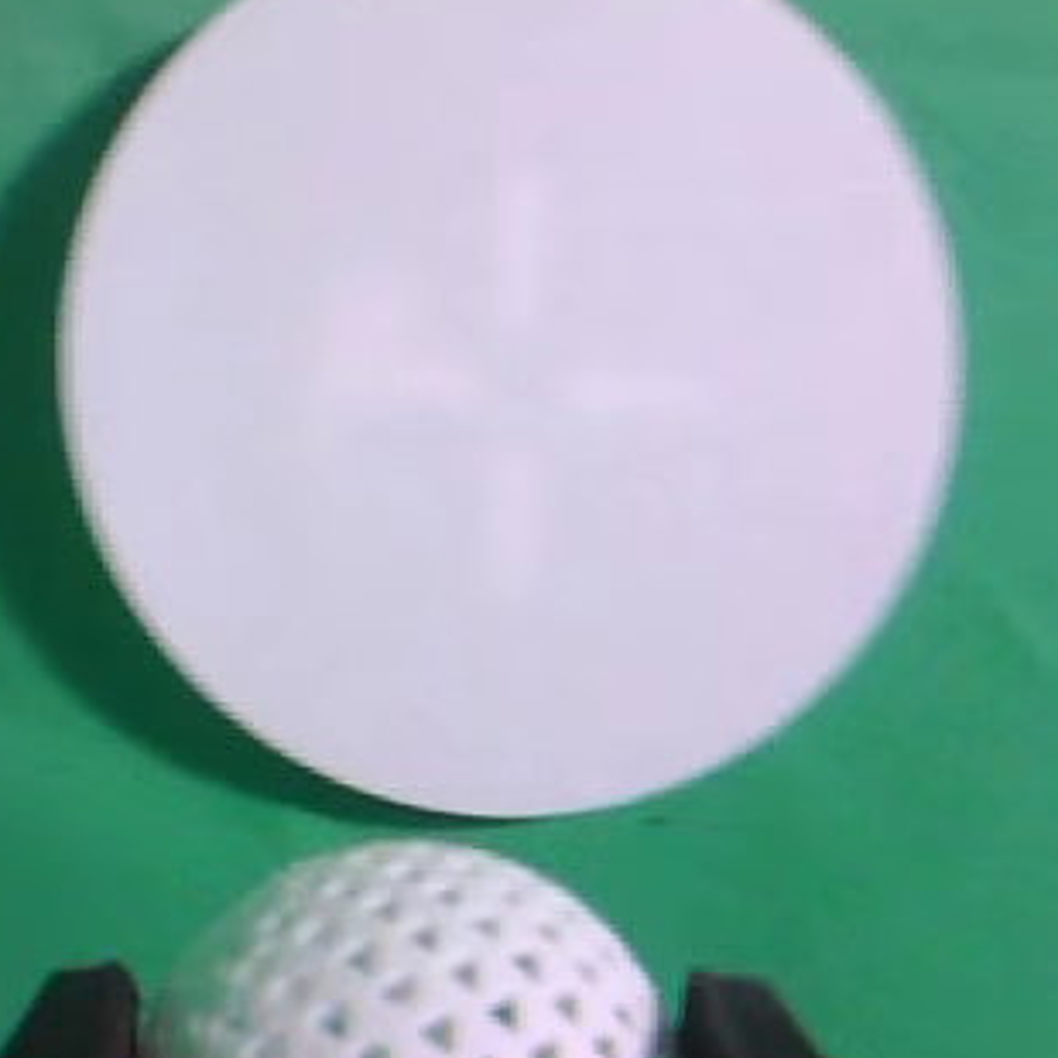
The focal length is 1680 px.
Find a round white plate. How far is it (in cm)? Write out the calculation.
Location: (515, 313)
Edge pixels: (63, 361), (960, 361)
Apparent span = 960 - 63 = 897 px
True span ≈ 12.3 cm
Distance = focal length × true span / apparent span = 1680 × 12.3 / 897 = 23.0 cm
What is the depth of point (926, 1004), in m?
0.244
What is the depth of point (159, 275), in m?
0.229
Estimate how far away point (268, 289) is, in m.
0.231
